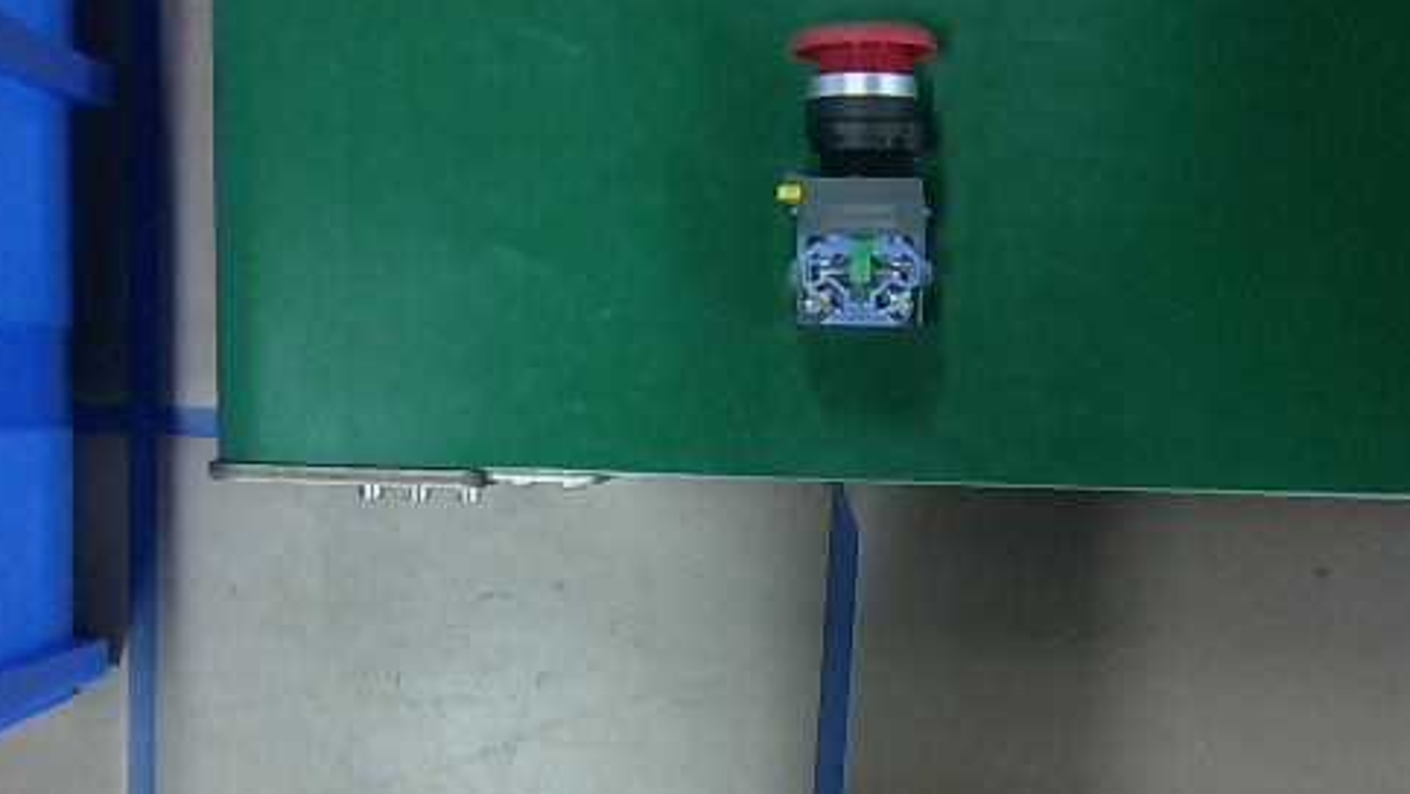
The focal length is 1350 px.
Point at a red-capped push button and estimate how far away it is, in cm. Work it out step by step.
Location: (853, 48)
Opposite edges: (789, 46), (935, 46)
Size in the image = 935 - 789 = 146 px
Real size ≈ 4.0 cm
Depth = focal length · real size / size in the image = 1350 · 4.0 / 146 = 37.0 cm
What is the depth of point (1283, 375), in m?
0.38
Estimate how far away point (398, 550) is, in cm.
46.3
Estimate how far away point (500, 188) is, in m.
0.38
